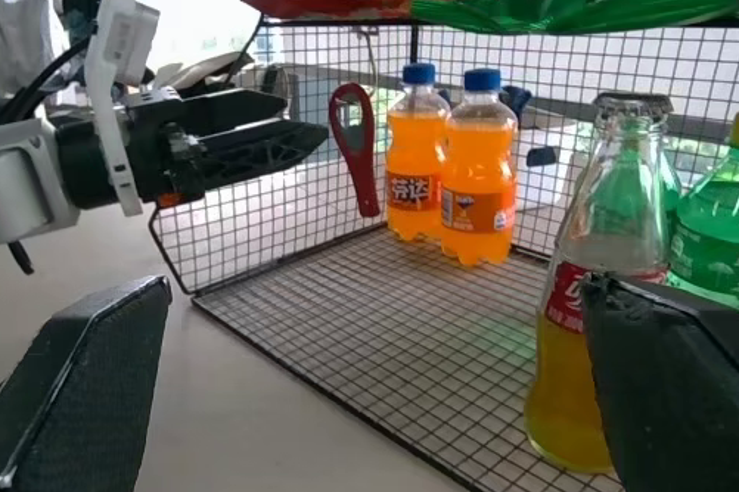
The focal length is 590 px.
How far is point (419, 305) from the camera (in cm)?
43.5
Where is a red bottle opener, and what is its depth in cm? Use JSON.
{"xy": [354, 137], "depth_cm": 37.4}
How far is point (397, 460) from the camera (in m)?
0.300
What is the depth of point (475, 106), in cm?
45.7
